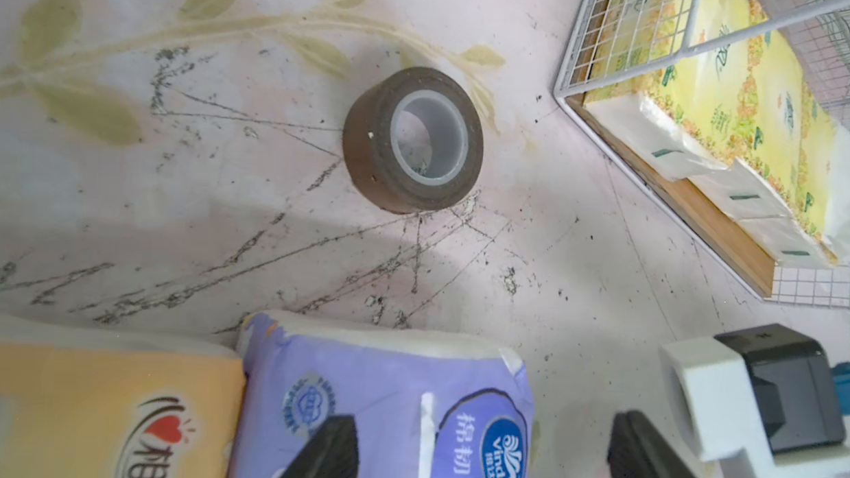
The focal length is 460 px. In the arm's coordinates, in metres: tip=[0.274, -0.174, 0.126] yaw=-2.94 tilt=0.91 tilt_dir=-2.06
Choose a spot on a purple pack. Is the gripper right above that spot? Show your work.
Purple pack: at (435, 396)
Going straight down, the gripper lands at: (368, 388)
Offset right in the image ≈ 0.022 m
Offset up in the image ≈ -0.004 m
Image right, in the arm's axes = (cos(yaw), sin(yaw)) = (cos(-2.94), sin(-2.94)) = (-0.980, -0.200)
Image up, in the arm's axes = (-sin(yaw), cos(yaw)) = (0.200, -0.980)
Move = offset right × image right + offset up × image up = 0.022 × (-0.980, -0.200) + (-0.004) × (0.200, -0.980) = (-0.022, 0.000) m
Target = tip + move = (0.274, -0.174) + (-0.022, 0.000) = (0.252, -0.174) m
Distance to move = √((-0.022)² + 0.000²) = 0.022 m
Lined up (within 0.02 m)? 0.022 ≥ 0.02, so no
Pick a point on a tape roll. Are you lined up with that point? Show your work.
Tape roll: at (413, 133)
Going straight down, the gripper lands at: (368, 388)
Offset right in the image ≈ 0.032 m
Offset up in the image ≈ 0.087 m
Image right, in the arm's axes = (cos(yaw), sin(yaw)) = (cos(-2.94), sin(-2.94)) = (-0.980, -0.200)
Image up, in the arm's axes = (-sin(yaw), cos(yaw)) = (0.200, -0.980)
Move = offset right × image right + offset up × image up = 0.032 × (-0.980, -0.200) + 0.087 × (0.200, -0.980) = (-0.014, -0.092) m
Target = tip + move = (0.274, -0.174) + (-0.014, -0.092) = (0.260, -0.266) m
Distance to move = √((-0.014)² + (-0.092)²) = 0.093 m
Lined up (within 0.02 m)? 0.093 ≥ 0.02, so no
